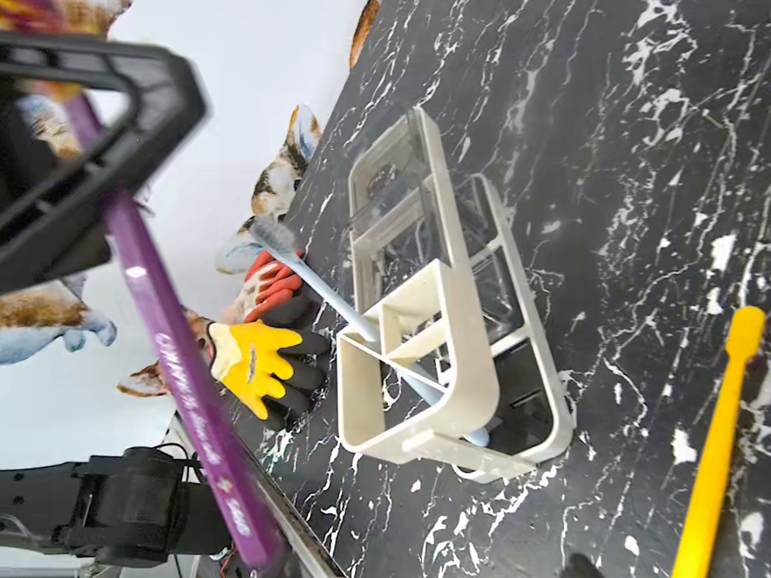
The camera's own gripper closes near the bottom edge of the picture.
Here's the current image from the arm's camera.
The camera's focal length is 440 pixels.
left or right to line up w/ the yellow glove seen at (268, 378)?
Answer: left
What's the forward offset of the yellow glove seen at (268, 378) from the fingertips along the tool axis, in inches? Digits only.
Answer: 13.6
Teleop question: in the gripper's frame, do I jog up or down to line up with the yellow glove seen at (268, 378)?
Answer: down
